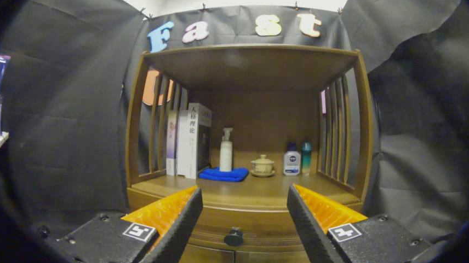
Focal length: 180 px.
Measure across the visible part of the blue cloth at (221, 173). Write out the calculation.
Real span ~ 15.3 cm
Edge pixels: (199, 173), (247, 174)
Span in the image = sqrt((247 - 199)**2 + (174 - 173)**2) = 48 px
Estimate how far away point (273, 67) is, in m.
0.48
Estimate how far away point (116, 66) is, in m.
0.94
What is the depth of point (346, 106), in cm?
41.5
